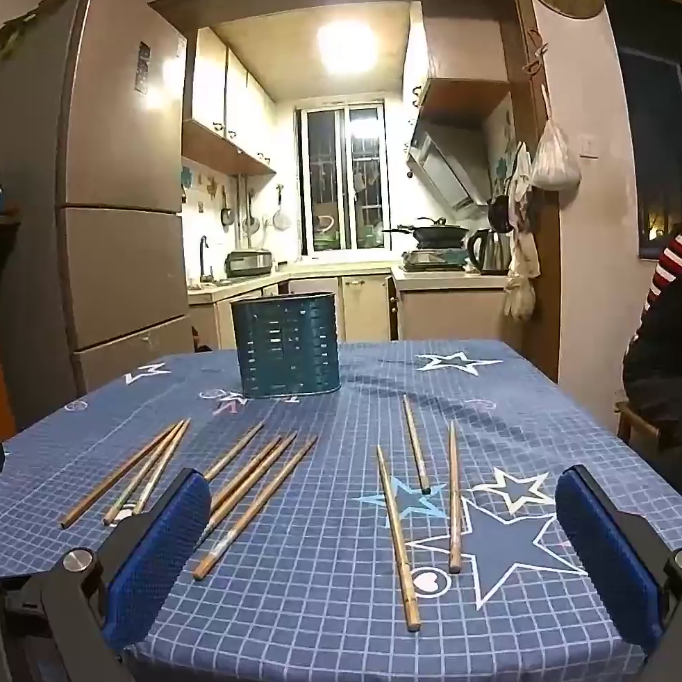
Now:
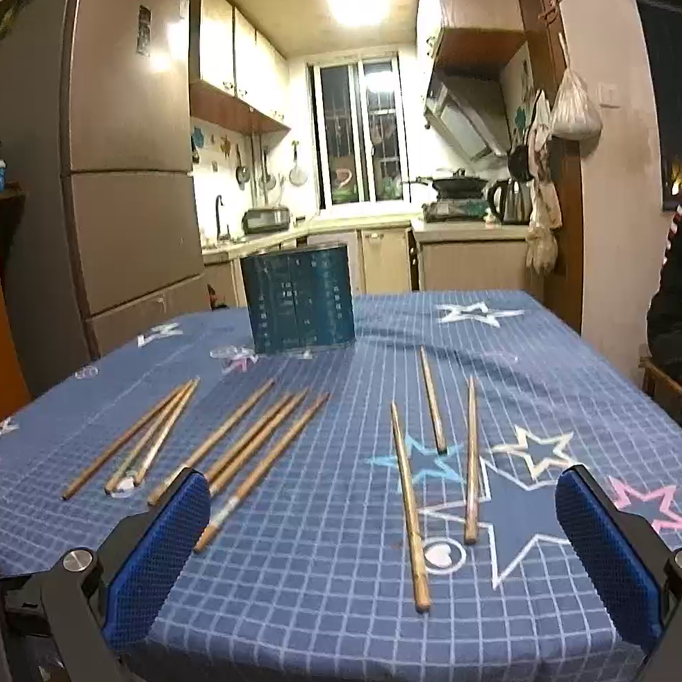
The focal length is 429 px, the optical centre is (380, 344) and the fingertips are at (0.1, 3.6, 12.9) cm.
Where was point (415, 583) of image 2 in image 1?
[406, 606]
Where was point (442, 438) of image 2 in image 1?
[425, 479]
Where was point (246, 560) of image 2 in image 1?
[246, 587]
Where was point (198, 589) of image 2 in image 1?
[201, 613]
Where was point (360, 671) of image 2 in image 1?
out of view
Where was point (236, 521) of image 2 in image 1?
[234, 552]
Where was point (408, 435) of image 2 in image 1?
[394, 476]
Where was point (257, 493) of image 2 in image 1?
[253, 527]
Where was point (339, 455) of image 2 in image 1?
[329, 493]
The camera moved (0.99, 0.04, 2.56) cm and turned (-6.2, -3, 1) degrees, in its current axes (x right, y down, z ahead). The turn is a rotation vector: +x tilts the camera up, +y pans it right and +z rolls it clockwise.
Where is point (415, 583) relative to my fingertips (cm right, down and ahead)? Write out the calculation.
Same point in image 1: (406, 606)
Lens distortion: too large to triangulate
Estimated depth ≈ 19.1 cm
Right of the camera ≈ 1.8 cm
Down from the camera ≈ 12.0 cm
Offset = (right, down, depth) − fingertips = (1.8, 12.0, 19.1) − (0.1, 3.6, 12.9) = (1.7, 8.4, 6.2) cm
Would closing now pinch that exact spot? no
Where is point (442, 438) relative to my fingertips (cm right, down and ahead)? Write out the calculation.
Same point in image 1: (425, 479)
Lens distortion: too large to triangulate
Estimated depth ≈ 32.7 cm
Right of the camera ≈ 4.8 cm
Down from the camera ≈ 7.3 cm
Offset = (right, down, depth) − fingertips = (4.8, 7.3, 32.7) − (0.1, 3.6, 12.9) = (4.7, 3.7, 19.8) cm
Would closing now pinch that exact spot? no
